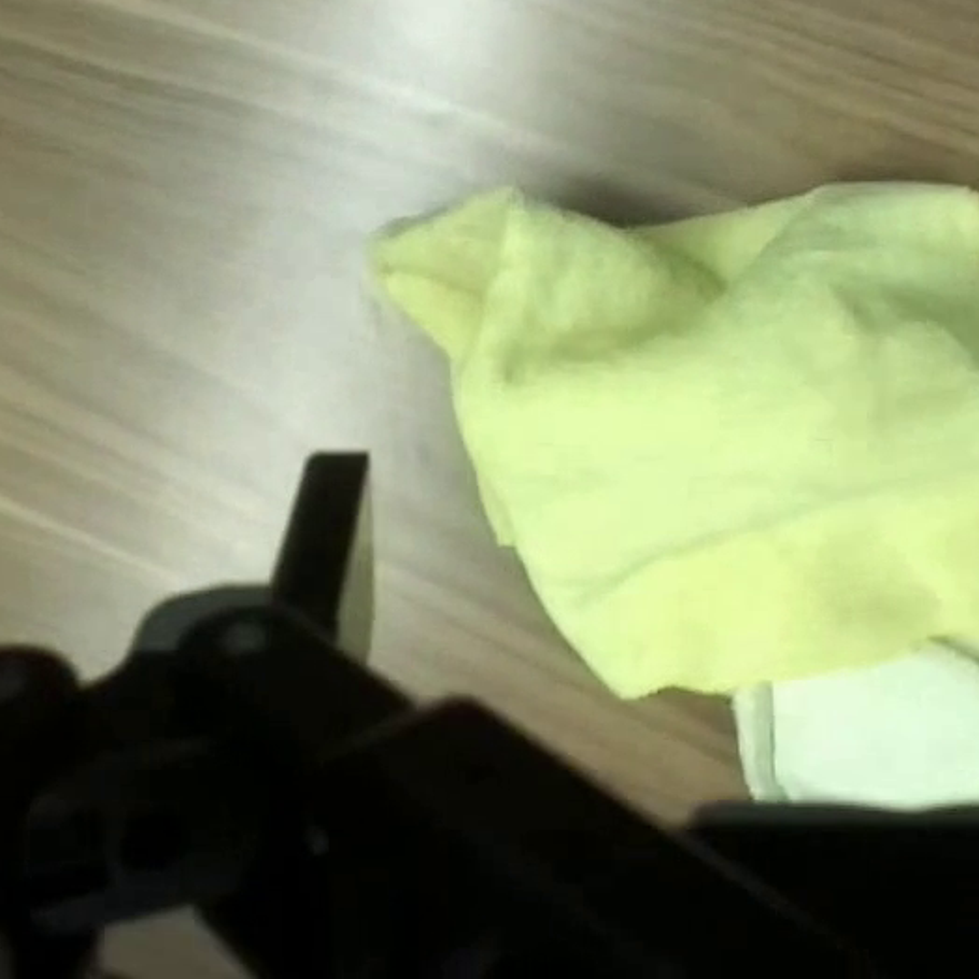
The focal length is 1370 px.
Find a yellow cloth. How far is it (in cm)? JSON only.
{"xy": [798, 434], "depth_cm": 32.2}
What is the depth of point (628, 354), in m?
0.331
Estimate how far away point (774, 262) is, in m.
0.346
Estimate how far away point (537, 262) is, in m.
0.353
